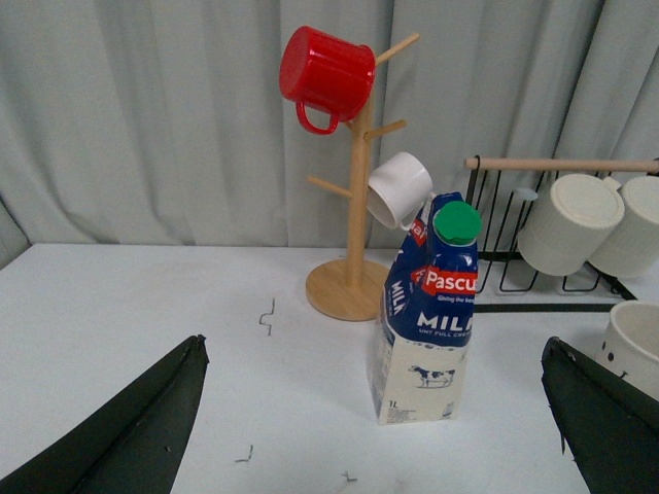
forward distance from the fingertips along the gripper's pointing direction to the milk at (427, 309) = 6.0 in
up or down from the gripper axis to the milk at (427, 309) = down
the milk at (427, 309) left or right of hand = right
